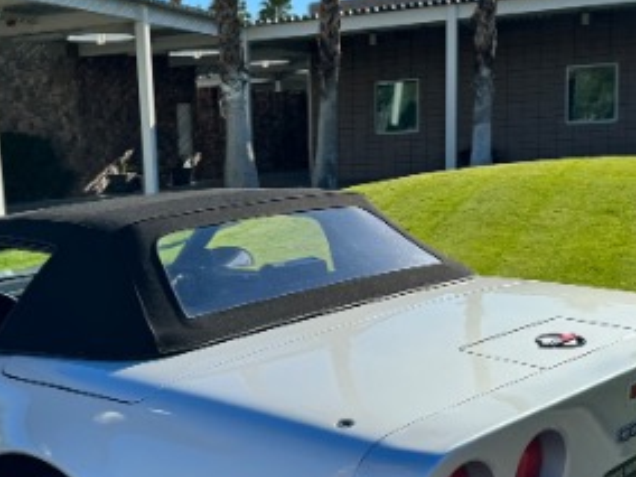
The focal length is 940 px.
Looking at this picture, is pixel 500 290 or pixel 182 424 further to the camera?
pixel 500 290

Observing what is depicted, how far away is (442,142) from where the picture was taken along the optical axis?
22.2m

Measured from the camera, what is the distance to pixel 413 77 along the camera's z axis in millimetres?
22526

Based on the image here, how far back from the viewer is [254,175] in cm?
1572

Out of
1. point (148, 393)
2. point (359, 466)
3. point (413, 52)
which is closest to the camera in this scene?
point (359, 466)

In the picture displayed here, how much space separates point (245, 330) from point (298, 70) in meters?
27.6

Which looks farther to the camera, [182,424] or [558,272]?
[558,272]

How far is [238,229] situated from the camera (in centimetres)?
331

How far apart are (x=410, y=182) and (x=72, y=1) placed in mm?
7638

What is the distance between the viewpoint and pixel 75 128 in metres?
23.8

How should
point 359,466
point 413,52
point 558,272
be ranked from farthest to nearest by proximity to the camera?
point 413,52 → point 558,272 → point 359,466

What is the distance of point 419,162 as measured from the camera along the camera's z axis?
22492 millimetres

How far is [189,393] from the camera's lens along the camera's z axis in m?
2.28

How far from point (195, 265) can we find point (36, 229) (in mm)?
564

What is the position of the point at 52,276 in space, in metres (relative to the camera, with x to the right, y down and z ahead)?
(-0.82, 0.12, 2.83)

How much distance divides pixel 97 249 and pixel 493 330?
3.95 ft

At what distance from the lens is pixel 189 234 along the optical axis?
3.10 m

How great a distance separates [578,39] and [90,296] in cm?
1987

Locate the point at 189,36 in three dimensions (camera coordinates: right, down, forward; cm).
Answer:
(-313, -485, 2287)

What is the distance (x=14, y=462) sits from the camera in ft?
8.61

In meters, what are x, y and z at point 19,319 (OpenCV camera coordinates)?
(-0.92, 0.25, 2.82)

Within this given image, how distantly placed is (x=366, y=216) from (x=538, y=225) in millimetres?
5931

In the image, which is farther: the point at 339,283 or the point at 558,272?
the point at 558,272
